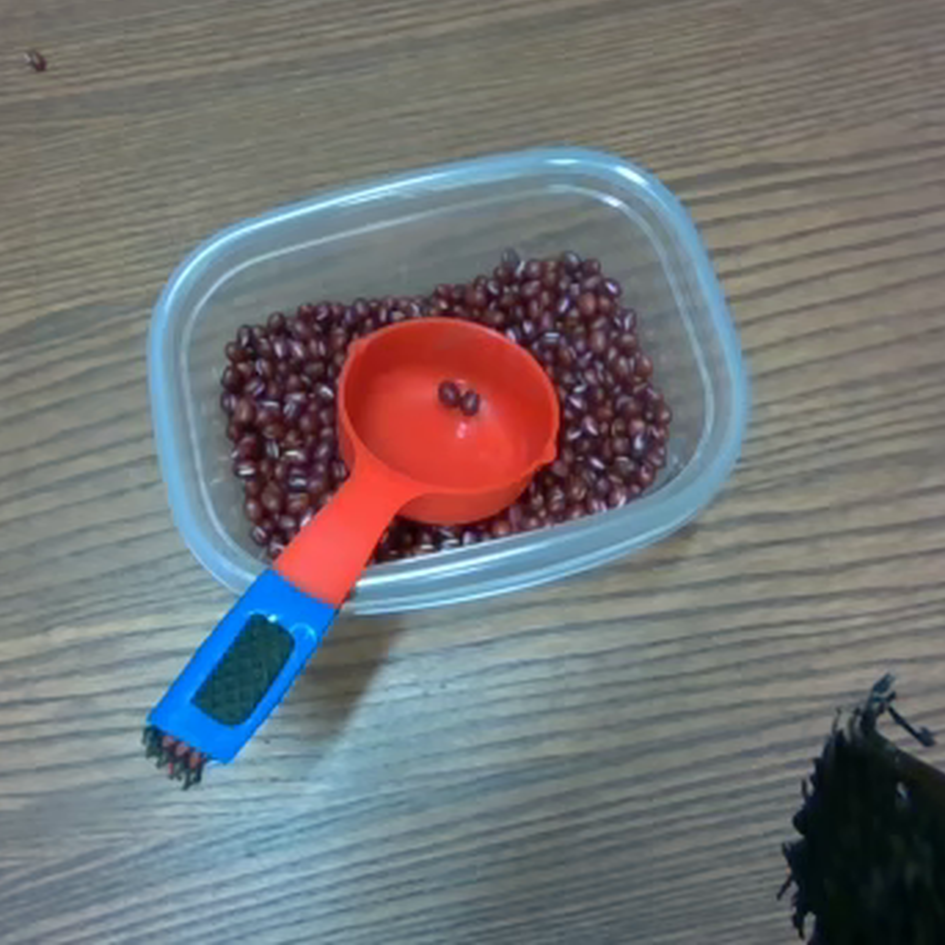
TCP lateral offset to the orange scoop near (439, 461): Right: 1.7 cm.
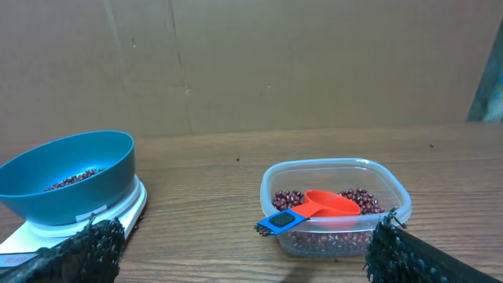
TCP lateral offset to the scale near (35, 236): Left: 27.8 cm.
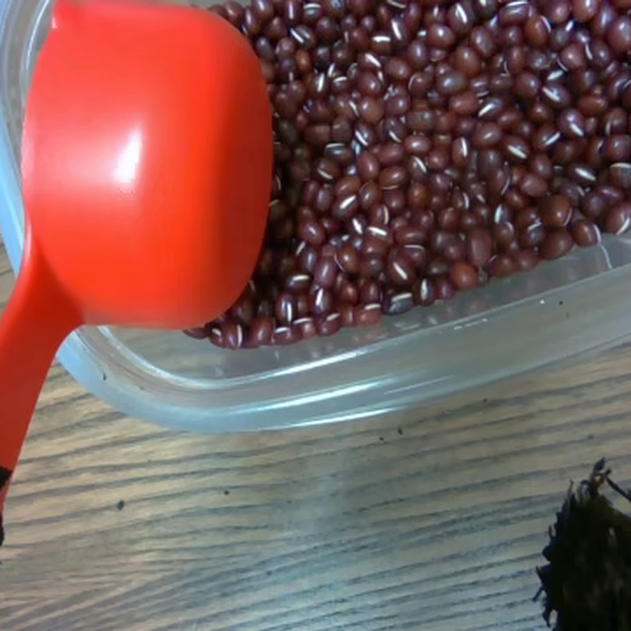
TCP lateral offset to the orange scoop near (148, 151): Left: 2.2 cm.
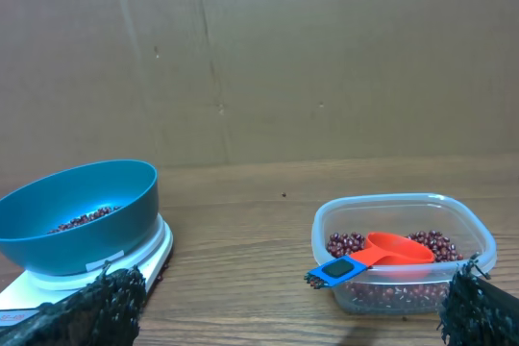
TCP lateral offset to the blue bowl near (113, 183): Left: 25.4 cm.
